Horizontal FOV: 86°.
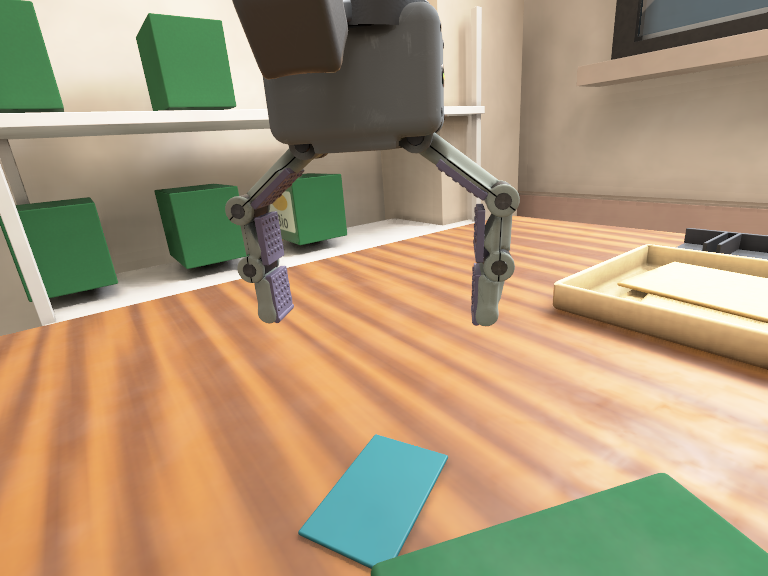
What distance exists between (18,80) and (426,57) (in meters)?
1.31

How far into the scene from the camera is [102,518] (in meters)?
0.27

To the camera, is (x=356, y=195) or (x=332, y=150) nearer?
(x=332, y=150)

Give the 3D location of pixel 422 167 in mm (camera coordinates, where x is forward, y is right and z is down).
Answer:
(1932, 180, -563)

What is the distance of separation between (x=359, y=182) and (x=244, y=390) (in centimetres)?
190.0

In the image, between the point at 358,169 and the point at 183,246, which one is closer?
the point at 183,246

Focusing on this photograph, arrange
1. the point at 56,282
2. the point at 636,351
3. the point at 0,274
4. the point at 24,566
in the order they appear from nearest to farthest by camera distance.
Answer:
the point at 24,566 < the point at 636,351 < the point at 56,282 < the point at 0,274

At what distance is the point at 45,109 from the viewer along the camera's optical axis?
3.470 ft

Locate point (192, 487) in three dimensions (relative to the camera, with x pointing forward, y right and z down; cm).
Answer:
(28.5, -13.2, 13.8)

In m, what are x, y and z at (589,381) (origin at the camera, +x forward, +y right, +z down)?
(0.371, 0.184, 0.084)

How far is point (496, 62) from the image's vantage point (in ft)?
6.20

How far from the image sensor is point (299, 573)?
22.2 centimetres

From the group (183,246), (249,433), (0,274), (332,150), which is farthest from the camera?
(0,274)

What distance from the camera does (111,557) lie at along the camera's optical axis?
239 millimetres

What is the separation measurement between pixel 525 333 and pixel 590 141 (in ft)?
6.88

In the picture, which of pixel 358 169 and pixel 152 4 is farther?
pixel 358 169

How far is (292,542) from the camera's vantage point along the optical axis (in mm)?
240

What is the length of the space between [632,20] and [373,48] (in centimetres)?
209.7

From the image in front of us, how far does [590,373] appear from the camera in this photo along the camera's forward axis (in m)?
0.38

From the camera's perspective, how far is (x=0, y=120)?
920 mm

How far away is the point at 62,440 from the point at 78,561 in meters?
0.14

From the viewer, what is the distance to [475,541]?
0.17 meters

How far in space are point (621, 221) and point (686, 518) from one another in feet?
6.98
